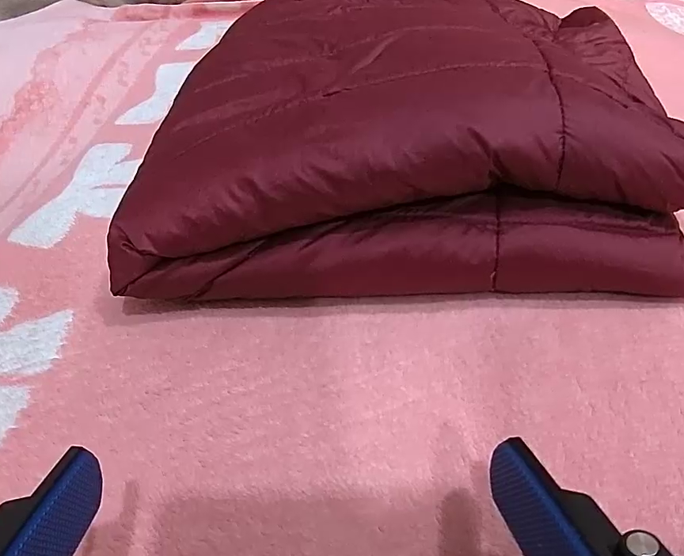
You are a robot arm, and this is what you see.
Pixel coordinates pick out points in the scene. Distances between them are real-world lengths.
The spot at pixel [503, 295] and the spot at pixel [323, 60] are 125 mm apart.
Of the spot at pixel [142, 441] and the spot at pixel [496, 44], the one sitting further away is the spot at pixel [496, 44].
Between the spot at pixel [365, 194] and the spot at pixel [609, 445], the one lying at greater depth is the spot at pixel [365, 194].
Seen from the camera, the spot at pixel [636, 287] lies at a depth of 163 mm.
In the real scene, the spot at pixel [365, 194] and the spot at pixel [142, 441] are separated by 110 mm, point to point.
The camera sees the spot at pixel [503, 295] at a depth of 176 mm.
